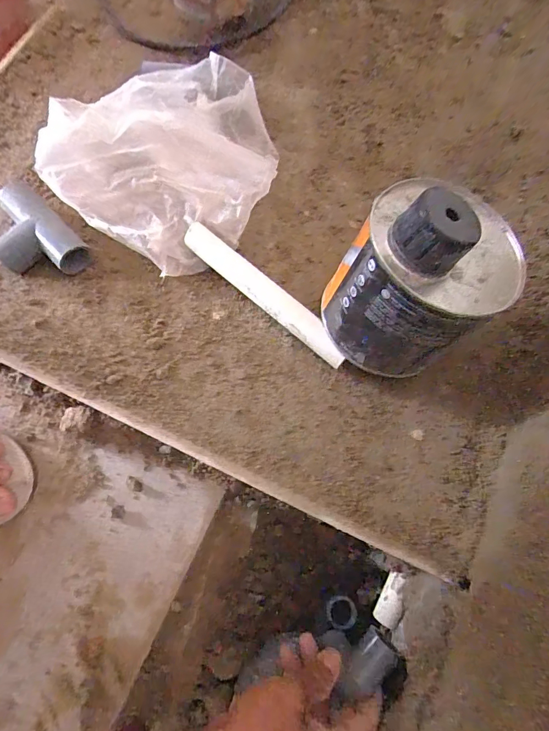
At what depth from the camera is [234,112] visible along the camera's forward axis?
0.340 meters

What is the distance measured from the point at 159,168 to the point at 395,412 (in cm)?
26.3

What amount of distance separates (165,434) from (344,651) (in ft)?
0.802

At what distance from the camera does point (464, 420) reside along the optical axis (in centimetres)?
30.2

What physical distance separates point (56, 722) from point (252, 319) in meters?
0.370

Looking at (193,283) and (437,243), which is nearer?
(437,243)

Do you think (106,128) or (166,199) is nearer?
(106,128)

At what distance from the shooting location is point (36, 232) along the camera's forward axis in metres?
0.321

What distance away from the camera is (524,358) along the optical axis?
1.018 ft

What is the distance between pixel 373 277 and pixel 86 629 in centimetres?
37.7

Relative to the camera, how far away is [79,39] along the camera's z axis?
0.399 m

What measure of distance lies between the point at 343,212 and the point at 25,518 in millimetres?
406

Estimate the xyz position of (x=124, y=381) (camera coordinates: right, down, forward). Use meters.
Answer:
(-0.117, 0.013, 0.309)

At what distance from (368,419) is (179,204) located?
9.11 inches

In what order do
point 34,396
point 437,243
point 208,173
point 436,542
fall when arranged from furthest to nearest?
point 34,396 > point 208,173 > point 436,542 > point 437,243

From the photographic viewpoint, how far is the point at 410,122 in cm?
39.2

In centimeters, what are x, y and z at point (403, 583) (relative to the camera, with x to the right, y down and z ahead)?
(11.3, 19.1, 34.8)

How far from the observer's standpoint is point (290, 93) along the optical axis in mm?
403

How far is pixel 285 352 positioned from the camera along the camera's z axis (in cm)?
31.8

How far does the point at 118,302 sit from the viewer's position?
0.327m

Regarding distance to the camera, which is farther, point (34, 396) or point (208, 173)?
point (34, 396)

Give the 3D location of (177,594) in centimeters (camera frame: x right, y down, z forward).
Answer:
(-8.7, 20.6, 35.7)

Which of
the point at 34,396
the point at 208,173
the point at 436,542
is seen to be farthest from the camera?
the point at 34,396
